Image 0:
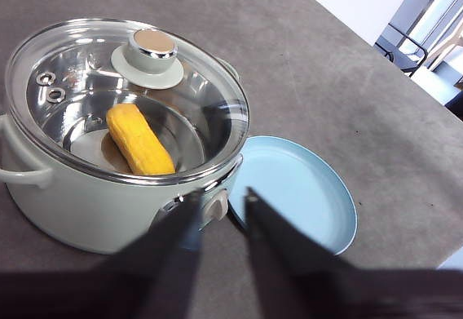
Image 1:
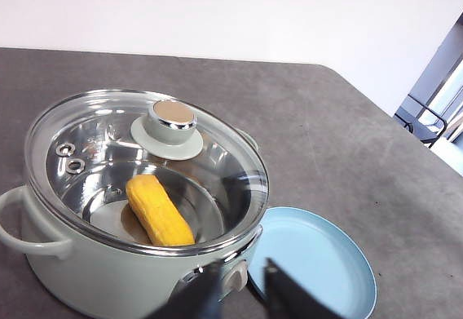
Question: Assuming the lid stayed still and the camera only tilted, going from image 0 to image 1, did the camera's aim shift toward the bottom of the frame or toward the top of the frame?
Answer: toward the top of the frame

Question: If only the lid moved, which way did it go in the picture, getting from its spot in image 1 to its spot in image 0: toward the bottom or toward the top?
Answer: toward the top

